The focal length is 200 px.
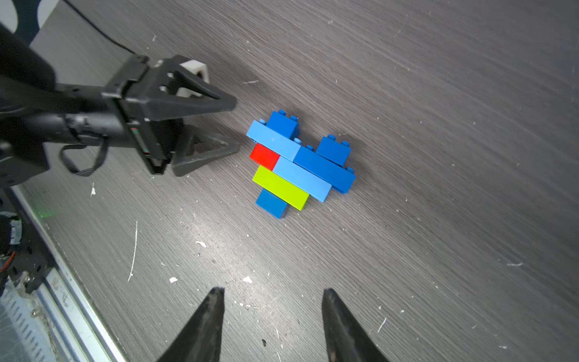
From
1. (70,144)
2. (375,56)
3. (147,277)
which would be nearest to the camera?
(70,144)

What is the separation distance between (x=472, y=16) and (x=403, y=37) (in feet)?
0.238

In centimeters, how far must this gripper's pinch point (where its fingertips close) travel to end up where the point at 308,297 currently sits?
15.6

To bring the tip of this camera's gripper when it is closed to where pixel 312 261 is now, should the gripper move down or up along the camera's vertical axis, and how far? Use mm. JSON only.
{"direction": "down", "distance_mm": 35}

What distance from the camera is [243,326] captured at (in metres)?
0.243

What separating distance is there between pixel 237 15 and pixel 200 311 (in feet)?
1.148

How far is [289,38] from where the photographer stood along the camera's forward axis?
273 mm

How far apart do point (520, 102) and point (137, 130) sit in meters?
0.378

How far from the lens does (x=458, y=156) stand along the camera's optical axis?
0.704 ft

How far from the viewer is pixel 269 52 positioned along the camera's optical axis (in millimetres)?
277

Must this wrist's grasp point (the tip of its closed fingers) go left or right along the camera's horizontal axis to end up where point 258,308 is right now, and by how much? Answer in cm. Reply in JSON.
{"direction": "left", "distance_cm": 2.8}

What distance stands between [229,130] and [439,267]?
0.934ft

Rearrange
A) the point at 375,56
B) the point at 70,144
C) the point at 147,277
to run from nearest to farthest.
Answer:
the point at 70,144 < the point at 375,56 < the point at 147,277

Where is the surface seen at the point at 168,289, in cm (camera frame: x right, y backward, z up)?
(-15.1, -27.0, -13.4)

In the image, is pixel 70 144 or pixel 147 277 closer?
pixel 70 144

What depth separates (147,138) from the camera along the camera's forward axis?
0.189m

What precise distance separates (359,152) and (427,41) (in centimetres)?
14.3

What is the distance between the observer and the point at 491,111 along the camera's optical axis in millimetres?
213

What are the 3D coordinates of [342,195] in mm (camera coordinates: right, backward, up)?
(69, -235, -14)

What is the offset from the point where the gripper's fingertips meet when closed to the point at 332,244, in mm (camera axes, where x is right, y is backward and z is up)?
(57, -136, -16)

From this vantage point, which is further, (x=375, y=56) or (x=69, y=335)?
(x=69, y=335)

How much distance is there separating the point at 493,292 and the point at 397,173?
0.135 metres

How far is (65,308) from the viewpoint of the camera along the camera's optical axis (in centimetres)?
30.3

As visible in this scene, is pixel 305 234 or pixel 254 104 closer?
pixel 305 234

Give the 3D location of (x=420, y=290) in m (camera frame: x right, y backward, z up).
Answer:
(0.142, -0.208, -0.104)

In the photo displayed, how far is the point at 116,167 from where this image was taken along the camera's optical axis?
31.2 cm

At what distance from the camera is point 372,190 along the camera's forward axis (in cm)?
22.9
